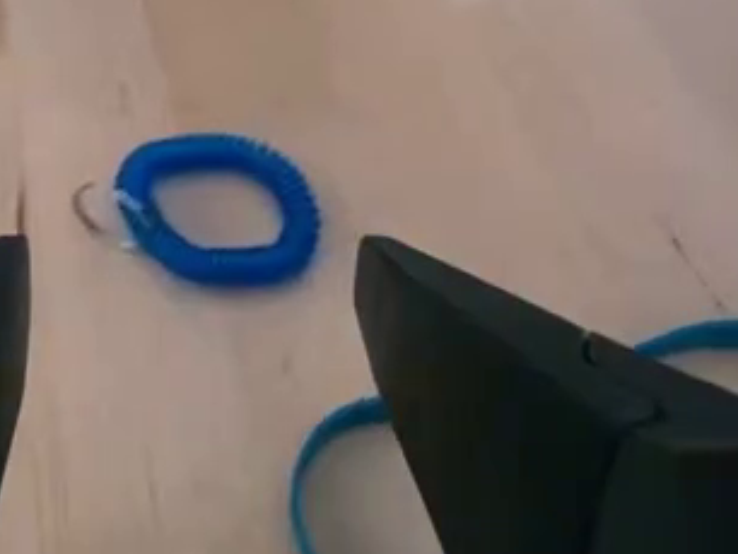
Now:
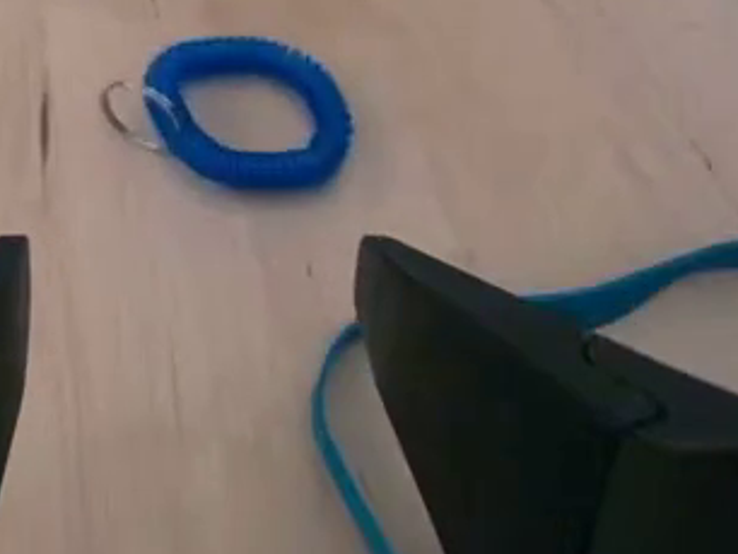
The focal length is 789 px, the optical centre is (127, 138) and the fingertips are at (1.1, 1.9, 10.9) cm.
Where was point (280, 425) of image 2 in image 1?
[258, 524]
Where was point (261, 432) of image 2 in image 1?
[239, 531]
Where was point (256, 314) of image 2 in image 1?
[232, 412]
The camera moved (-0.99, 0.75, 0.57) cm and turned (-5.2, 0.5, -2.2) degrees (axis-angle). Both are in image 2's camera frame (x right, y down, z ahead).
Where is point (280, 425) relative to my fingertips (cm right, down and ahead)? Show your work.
Match in image 1: (258, 524)
Lens distortion: small
Without the rotation = (258, 524) rotated by (5.2, -0.5, 2.2) degrees = (233, 443)
Disparity in x = 233 - 280 = -47 px
Pixels from centre = 233 - 127 = 106 px
Depth = (focal length * move right - pixels from centre * move ahead) / disparity = (789 * (-0.99) - 106 * 0.57) / (-47) = (-781.11 - 60.42) / (-47) = -841.53 / (-47) = 17.9 cm
Right of the camera = (x - centre x) * depth / focal length = (280 - 127) * 17.9 / 789 = 3.5 cm
Down from the camera = (y - centre y) * depth / focal length = (425 - 138) * 17.9 / 789 = 6.5 cm
From the fingertips = (right, down, depth) - fingertips = (3.5, 6.5, 17.9) - (1.1, 1.9, 10.9) = (2.4, 4.6, 7.0) cm
Between the fingers? no
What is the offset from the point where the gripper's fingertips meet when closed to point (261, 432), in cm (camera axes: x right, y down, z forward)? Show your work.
Match in image 1: (239, 531)
Lens distortion: small
Without the rotation = (239, 531) rotated by (5.2, -0.5, 2.2) degrees = (214, 449)
Disparity in x = 214 - 261 = -47 px
Pixels from centre = 214 - 127 = 87 px
Depth = (focal length * move right - pixels from centre * move ahead) / disparity = (789 * (-0.99) - 87 * 0.57) / (-47) = (-781.11 - 49.59) / (-47) = -830.7 / (-47) = 17.7 cm
Right of the camera = (x - centre x) * depth / focal length = (261 - 127) * 17.7 / 789 = 3.0 cm
Down from the camera = (y - centre y) * depth / focal length = (432 - 138) * 17.7 / 789 = 6.6 cm
From the fingertips = (right, down, depth) - fingertips = (3.0, 6.6, 17.7) - (1.1, 1.9, 10.9) = (1.9, 4.7, 6.8) cm
Between the fingers? no
